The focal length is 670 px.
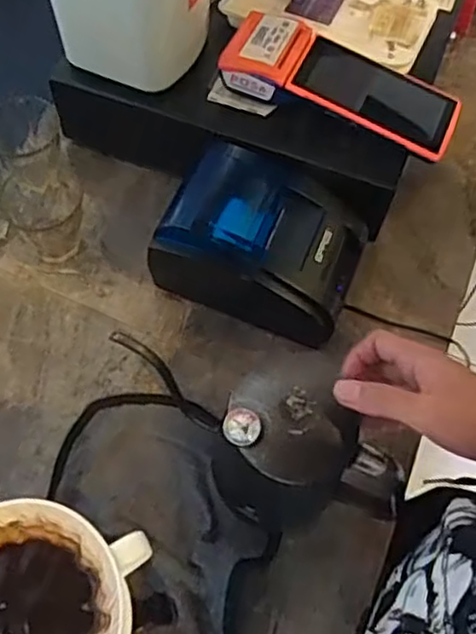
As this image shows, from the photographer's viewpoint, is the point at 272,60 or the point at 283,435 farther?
the point at 272,60

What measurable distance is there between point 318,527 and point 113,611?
24.4 cm

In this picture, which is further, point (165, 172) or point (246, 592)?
point (165, 172)

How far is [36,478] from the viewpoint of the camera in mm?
574

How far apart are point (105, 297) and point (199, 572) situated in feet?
0.86

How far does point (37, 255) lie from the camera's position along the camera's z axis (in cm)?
66.4

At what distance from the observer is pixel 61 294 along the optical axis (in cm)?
65.3

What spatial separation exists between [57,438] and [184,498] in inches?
4.85

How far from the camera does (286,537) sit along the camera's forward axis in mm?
570

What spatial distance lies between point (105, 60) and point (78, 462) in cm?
37.2

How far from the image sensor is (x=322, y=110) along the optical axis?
0.60 meters

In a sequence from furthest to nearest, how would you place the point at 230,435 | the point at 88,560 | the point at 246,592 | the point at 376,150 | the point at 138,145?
1. the point at 138,145
2. the point at 376,150
3. the point at 246,592
4. the point at 230,435
5. the point at 88,560

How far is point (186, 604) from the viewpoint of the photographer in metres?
0.53

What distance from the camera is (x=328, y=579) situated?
562 millimetres

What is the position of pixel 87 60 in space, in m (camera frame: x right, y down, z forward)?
(-0.146, -0.250, 0.621)

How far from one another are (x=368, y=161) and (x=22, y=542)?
1.421ft

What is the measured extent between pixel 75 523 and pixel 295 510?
0.791 ft

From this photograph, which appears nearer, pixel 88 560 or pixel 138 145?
pixel 88 560

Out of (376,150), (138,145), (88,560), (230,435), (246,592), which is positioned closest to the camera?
(88,560)

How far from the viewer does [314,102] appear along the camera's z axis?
0.60m

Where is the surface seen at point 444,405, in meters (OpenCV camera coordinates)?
(0.129, 0.054, 0.447)

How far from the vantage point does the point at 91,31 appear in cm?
59.0

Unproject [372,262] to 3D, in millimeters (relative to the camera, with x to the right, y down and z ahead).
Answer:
(132, -56, 682)
